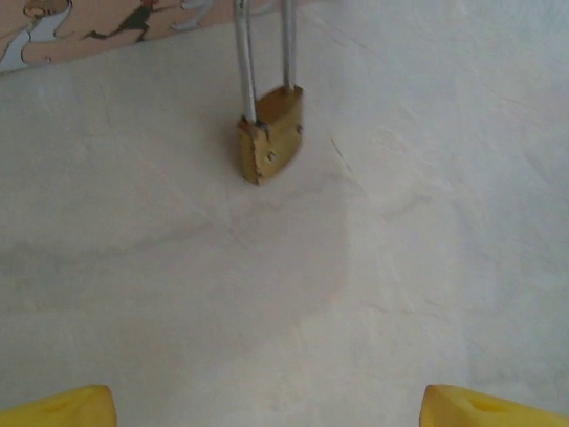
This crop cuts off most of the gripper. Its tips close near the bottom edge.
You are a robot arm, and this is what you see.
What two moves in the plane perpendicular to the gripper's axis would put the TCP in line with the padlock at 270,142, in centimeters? Move 0.2 centimeters right and 4.4 centimeters up.
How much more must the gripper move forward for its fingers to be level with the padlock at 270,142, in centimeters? That'd be 8.0 centimeters.
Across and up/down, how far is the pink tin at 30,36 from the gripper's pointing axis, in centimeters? Move 6.1 centimeters left and 7.7 centimeters up.
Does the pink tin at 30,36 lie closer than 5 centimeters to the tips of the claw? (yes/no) No
